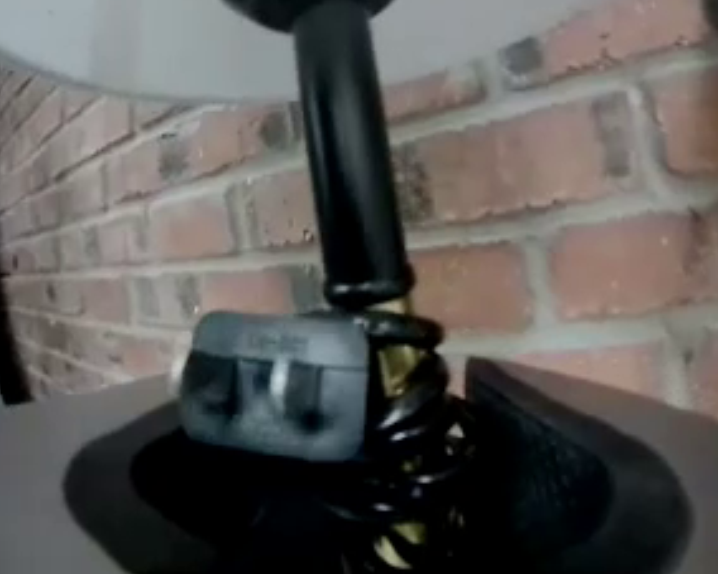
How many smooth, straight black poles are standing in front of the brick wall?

There is one smooth, straight black pole.

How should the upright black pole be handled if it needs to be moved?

Grip it firmly and keep it upright

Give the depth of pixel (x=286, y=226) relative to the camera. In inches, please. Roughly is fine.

9

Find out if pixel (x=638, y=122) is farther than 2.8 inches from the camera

Yes

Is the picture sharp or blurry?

Somewhat blurry and soft

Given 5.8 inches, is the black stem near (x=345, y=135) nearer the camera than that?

Yes

